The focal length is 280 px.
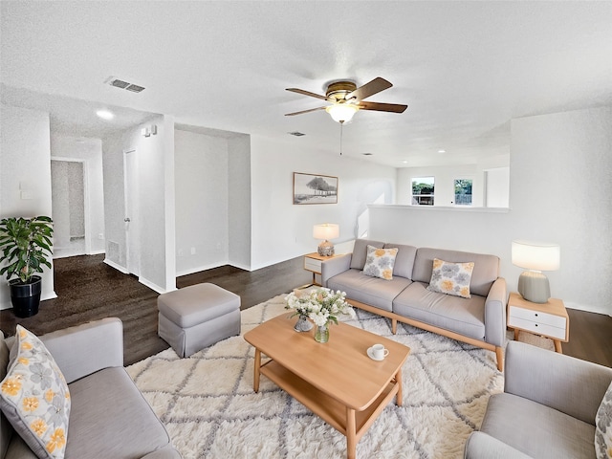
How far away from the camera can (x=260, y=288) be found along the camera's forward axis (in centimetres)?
428

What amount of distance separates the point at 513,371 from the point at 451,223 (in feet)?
9.63

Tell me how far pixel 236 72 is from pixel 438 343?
308cm

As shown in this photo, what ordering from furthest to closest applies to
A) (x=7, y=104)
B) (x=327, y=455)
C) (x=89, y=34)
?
(x=7, y=104) > (x=89, y=34) > (x=327, y=455)

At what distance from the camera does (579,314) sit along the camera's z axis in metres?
3.40

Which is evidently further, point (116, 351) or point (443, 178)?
point (443, 178)

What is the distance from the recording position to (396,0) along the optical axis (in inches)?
61.4

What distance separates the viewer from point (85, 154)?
6195 millimetres

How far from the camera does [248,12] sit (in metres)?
1.67

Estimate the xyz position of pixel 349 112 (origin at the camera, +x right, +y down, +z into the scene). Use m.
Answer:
(0.41, -1.12, 2.70)

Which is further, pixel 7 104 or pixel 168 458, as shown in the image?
pixel 7 104

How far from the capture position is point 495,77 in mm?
2533

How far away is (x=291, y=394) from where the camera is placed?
1.79 metres

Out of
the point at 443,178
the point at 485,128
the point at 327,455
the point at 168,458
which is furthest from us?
the point at 443,178

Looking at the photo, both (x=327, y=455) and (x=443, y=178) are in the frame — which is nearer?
(x=327, y=455)

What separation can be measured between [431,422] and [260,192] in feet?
14.1

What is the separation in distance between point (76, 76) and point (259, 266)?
3701 mm

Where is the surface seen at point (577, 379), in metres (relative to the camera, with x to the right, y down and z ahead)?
(1.29, 0.71, 1.34)

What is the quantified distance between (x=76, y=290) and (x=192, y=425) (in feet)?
11.9

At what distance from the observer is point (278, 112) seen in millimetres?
3639

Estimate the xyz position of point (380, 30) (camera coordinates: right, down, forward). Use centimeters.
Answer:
(48, -128, 182)

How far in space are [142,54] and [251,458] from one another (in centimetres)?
280

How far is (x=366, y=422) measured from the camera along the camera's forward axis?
5.32ft
